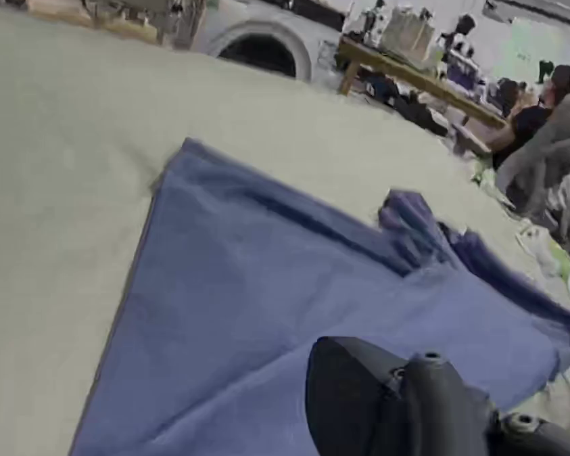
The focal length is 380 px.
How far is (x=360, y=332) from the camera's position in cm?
32.5

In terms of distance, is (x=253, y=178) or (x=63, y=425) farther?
(x=253, y=178)

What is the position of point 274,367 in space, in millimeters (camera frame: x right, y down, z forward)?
(-3, 93, 254)

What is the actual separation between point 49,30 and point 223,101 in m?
0.444

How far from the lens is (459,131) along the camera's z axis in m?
1.575

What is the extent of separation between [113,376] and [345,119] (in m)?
0.905

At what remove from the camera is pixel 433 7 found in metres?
5.734

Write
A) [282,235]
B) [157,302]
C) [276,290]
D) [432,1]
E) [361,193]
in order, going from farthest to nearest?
[432,1], [361,193], [282,235], [276,290], [157,302]

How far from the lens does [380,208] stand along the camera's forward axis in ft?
1.862

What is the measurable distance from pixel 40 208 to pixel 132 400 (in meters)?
0.172

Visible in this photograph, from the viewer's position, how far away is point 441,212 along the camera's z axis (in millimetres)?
696

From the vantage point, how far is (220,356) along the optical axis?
0.244m

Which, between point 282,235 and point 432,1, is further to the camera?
point 432,1

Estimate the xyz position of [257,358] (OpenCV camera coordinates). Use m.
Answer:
(-0.014, 0.088, 0.256)

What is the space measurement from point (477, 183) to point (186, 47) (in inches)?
43.48

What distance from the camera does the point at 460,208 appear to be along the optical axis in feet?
2.542

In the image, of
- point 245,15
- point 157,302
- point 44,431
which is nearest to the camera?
point 44,431

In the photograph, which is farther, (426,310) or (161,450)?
(426,310)

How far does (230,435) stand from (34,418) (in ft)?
0.349

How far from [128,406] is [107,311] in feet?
0.225

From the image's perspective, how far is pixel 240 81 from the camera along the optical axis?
884mm

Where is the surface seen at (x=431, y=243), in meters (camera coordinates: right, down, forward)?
(0.201, 0.025, 0.518)

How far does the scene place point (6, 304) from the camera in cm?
19.0
